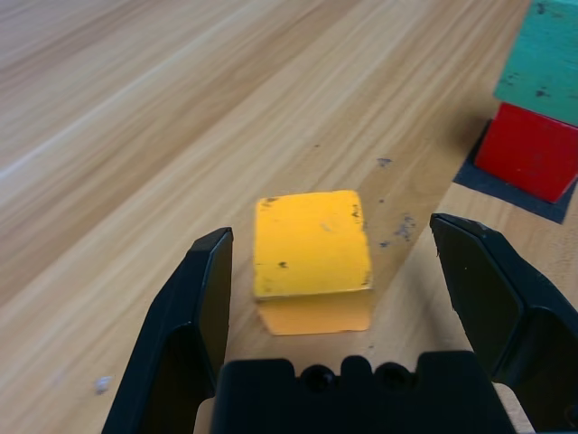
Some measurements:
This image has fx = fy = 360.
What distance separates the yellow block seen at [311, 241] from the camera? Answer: I'd estimate 12.2 centimetres.
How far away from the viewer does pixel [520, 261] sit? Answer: 8.4 centimetres or so.
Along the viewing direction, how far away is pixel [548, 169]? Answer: 15.5 centimetres, roughly.
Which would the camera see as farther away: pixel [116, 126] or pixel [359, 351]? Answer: Pixel [116, 126] is more distant.
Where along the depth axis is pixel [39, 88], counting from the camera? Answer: That's 26.0 centimetres.
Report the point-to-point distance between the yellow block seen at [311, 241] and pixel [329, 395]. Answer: Just about 6.9 centimetres.
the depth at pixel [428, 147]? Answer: Depth: 19.2 centimetres.
